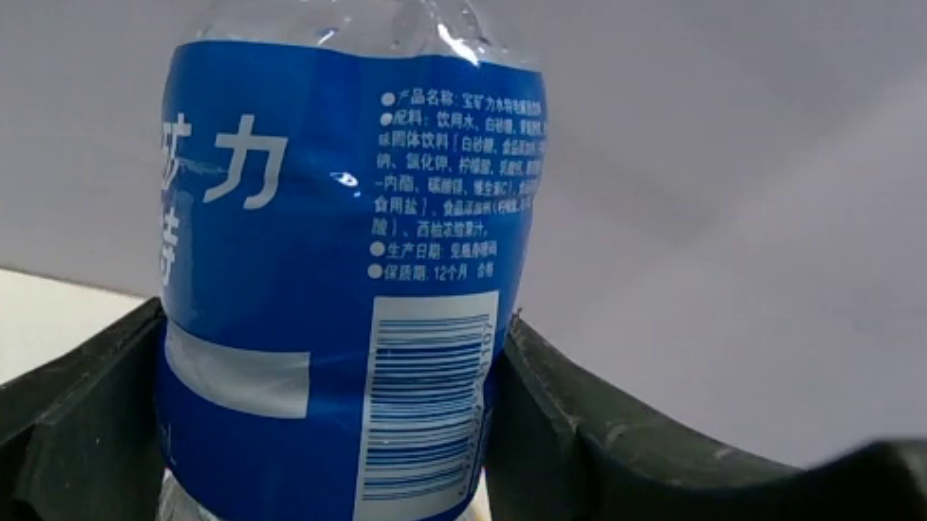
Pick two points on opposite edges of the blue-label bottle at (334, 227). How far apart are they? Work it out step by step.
Real size ~ 5.2 cm
Opposite edges: (164, 223), (530, 232)
Size in pixels = sqrt((530 - 164)**2 + (232 - 223)**2) = 366 px
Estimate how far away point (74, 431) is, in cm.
9.2
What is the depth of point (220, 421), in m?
0.103
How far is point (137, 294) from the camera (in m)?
0.719
